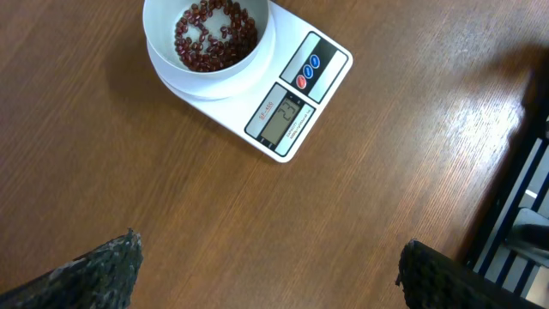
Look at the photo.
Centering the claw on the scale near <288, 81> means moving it 16 mm to the right and 7 mm up.
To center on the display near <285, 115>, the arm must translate right.
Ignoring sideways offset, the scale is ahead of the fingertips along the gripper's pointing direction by 251 mm.
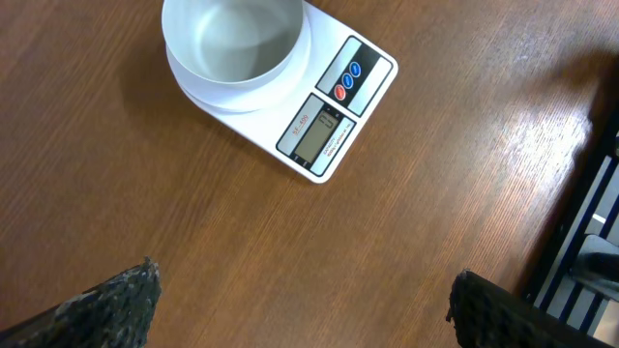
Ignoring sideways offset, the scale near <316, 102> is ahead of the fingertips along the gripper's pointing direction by 245 mm.
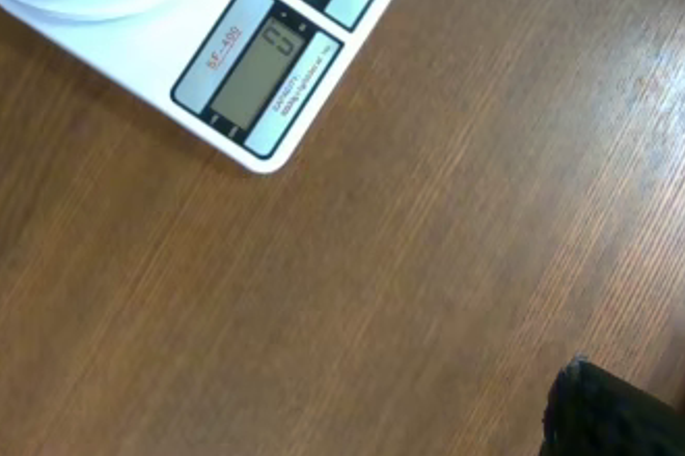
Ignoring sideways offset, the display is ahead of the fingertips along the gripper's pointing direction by 229 mm.
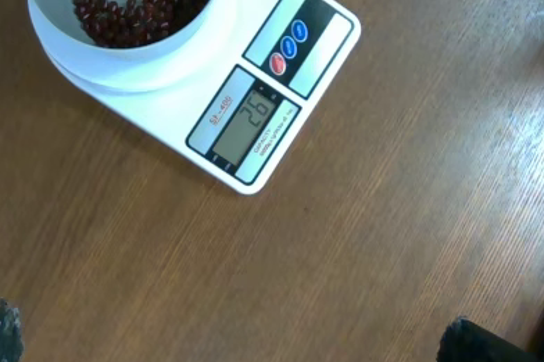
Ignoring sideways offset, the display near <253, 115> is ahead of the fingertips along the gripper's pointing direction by 233 mm.
